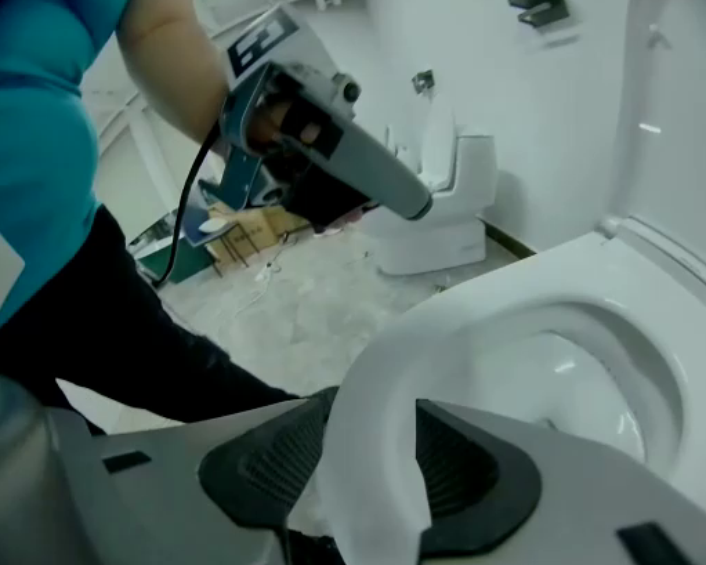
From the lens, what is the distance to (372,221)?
92.2 centimetres

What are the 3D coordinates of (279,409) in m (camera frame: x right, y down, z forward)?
(-0.036, 0.060, 0.086)

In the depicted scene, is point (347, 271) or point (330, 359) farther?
point (347, 271)

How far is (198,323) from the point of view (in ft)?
4.454

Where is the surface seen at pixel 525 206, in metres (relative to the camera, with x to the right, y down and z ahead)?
(0.805, -0.375, 0.779)

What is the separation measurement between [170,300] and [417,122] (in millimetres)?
3302

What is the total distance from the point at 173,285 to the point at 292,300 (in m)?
2.640

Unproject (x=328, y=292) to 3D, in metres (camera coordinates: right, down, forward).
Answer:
(-0.142, 0.054, 1.174)

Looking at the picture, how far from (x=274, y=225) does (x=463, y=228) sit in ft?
6.797

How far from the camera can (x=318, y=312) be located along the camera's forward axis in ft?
3.418

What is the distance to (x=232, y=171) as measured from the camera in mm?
140

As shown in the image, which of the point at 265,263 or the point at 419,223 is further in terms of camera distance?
the point at 265,263

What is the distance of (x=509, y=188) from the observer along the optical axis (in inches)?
33.74

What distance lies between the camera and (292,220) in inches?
92.40

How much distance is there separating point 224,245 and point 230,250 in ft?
0.287

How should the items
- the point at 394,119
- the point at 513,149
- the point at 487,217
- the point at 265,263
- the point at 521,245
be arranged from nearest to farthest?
the point at 513,149 < the point at 521,245 < the point at 487,217 < the point at 265,263 < the point at 394,119

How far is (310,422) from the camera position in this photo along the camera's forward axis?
0.091 metres

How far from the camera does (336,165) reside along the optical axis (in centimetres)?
11.5

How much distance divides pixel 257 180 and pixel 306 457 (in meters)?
0.182

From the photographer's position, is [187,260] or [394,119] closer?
[394,119]

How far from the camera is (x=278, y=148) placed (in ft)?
0.439

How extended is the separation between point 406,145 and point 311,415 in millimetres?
2139

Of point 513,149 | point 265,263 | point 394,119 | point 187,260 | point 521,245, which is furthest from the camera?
point 187,260
